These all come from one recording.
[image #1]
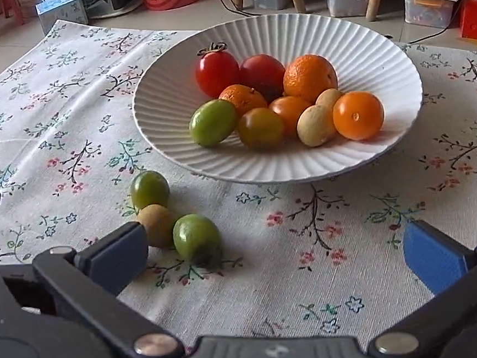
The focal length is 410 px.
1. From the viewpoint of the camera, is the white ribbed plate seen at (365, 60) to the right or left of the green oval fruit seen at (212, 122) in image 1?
right
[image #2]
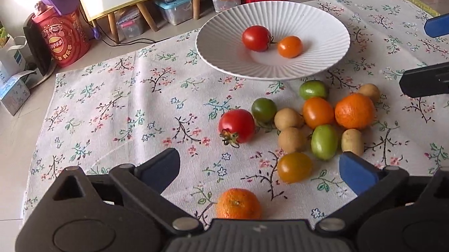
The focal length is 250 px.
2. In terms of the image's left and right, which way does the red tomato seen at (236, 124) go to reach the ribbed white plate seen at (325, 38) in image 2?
right
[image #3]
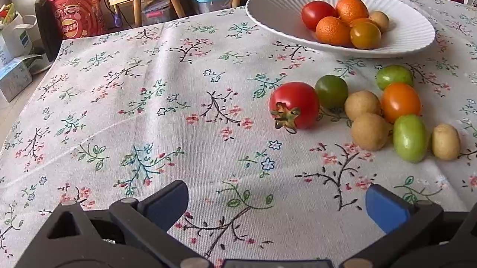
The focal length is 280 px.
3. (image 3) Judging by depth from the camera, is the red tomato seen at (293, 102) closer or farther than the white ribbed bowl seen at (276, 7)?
closer
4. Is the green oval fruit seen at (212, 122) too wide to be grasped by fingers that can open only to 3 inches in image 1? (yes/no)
no
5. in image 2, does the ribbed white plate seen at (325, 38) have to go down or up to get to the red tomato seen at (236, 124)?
down
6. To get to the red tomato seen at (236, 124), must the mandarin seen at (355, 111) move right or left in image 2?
left
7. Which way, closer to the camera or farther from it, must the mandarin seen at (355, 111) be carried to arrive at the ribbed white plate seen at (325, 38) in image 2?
farther
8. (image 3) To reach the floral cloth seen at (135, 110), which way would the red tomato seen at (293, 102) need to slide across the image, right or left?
left
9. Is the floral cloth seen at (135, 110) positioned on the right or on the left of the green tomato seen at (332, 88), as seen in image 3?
left
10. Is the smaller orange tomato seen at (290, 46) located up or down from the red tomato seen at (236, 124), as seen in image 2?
up
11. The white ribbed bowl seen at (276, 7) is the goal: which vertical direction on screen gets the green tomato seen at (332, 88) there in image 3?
up
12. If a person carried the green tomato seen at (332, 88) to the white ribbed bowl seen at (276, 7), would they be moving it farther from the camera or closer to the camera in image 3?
farther
